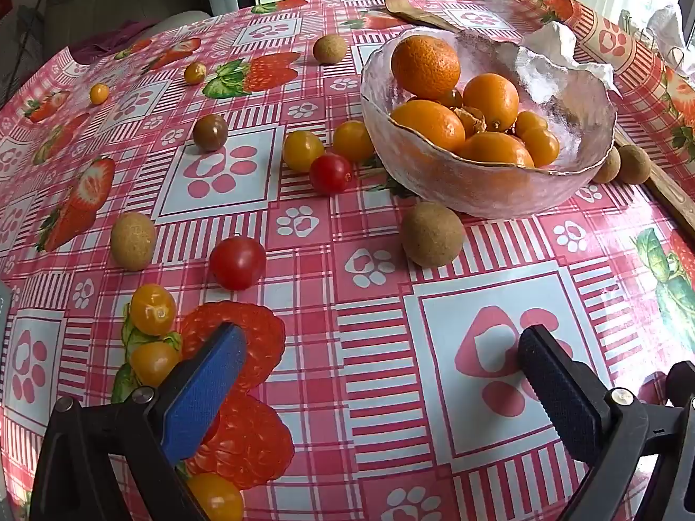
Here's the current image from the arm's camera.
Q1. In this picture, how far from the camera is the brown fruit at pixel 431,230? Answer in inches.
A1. 4.6 in, roughly.

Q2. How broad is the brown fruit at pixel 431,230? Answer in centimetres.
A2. Maybe 2.5 cm.

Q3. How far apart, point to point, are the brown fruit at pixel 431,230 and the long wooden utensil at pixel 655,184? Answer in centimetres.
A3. 16.9 cm

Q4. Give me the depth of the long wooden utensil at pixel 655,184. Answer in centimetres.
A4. Roughly 15.6 cm.

